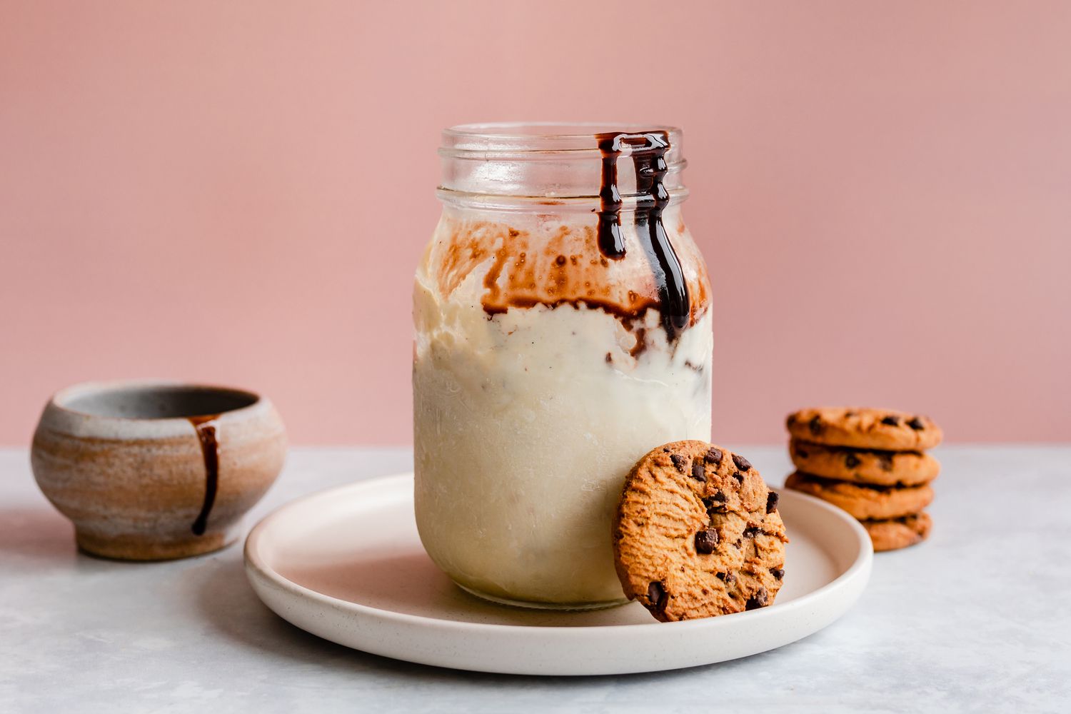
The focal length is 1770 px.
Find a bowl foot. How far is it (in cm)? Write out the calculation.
Position in the image: (153, 542)
Endpoints: (78, 545), (237, 538)
Size in the image = √((237 - 78)² + (545 - 538)²) = 159 px
Real size ≈ 4.9 cm
Distance from the camera = focal length × real size / size in the image = 1770 × 4.9 / 159 = 54.5 cm
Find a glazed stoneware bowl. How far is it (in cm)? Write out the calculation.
Position in the image: (156, 465)
Endpoints: (33, 469), (282, 460)
Size in the image = √((282 - 33)² + (469 - 460)²) = 249 px
Real size ≈ 7.5 cm
Distance from the camera = focal length × real size / size in the image = 1770 × 7.5 / 249 = 53.3 cm
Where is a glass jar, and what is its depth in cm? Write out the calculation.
Position in the image: (550, 351)
Endpoints: (516, 604), (580, 124)
Size in the image = √((580 - 516)² + (604 - 124)²) = 484 px
Real size ≈ 12.9 cm
Distance from the camera = focal length × real size / size in the image = 1770 × 12.9 / 484 = 47.2 cm
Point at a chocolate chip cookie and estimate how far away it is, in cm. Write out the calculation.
Position in the image: (698, 533)
Endpoints: (653, 450), (739, 610)
Size in the image = √((739 - 653)² + (610 - 450)²) = 182 px
Real size ≈ 4.8 cm
Distance from the camera = focal length × real size / size in the image = 1770 × 4.8 / 182 = 46.7 cm
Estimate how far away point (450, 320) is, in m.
0.476
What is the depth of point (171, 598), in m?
0.511
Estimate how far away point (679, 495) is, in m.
0.463
